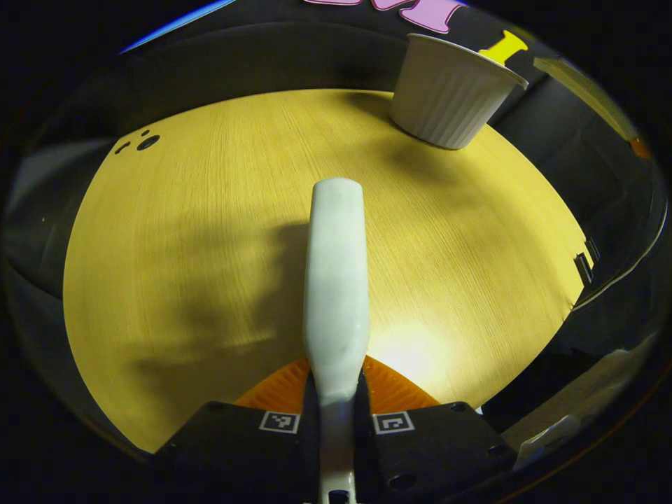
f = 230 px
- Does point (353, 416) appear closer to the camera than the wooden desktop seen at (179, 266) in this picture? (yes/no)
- Yes
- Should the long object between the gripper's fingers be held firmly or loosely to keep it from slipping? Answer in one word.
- Firmly
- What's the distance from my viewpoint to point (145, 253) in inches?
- 7.0 inches
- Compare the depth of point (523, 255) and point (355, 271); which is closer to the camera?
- Point (355, 271)
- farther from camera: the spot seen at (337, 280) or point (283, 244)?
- Point (283, 244)
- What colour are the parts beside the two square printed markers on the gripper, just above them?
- They are orange.
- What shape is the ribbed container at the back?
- It is a round tub that is wider at the top than at the bottom.
